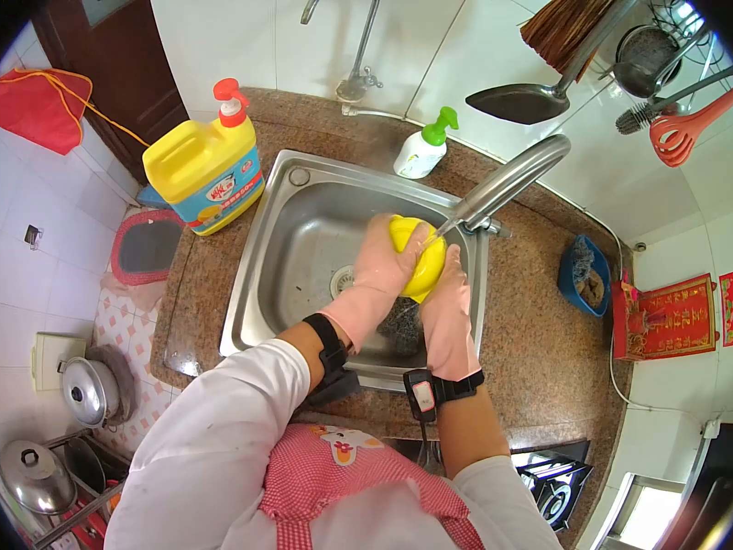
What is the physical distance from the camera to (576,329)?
0.562 meters

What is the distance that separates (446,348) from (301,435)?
0.669 feet

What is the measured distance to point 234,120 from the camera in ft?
0.883

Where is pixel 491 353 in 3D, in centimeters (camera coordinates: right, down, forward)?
(24.3, 15.0, 49.3)

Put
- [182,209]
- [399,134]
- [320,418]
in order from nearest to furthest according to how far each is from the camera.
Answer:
1. [182,209]
2. [320,418]
3. [399,134]

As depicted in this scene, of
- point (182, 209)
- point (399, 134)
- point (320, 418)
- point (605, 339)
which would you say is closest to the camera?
point (182, 209)

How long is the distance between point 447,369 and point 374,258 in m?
0.173

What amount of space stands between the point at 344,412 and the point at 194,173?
41.1cm

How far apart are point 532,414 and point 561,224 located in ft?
1.585

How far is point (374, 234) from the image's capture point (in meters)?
0.395

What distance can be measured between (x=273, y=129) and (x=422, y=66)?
317 mm

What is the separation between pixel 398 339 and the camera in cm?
59.6

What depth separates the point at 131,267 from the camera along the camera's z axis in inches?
41.71

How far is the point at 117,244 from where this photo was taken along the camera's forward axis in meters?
1.056

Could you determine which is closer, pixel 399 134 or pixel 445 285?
pixel 445 285

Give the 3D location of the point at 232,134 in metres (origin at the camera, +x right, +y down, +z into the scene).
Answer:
(-0.161, -0.172, 0.280)

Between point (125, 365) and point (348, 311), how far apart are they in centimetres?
138.1

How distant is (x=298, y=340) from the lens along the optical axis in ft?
0.953

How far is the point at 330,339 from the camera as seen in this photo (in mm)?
307

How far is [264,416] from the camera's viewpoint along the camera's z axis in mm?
207

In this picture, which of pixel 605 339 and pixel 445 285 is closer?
pixel 445 285

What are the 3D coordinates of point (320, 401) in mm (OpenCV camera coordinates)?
(-57, 155, 318)

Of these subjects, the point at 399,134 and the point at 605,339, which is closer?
the point at 399,134
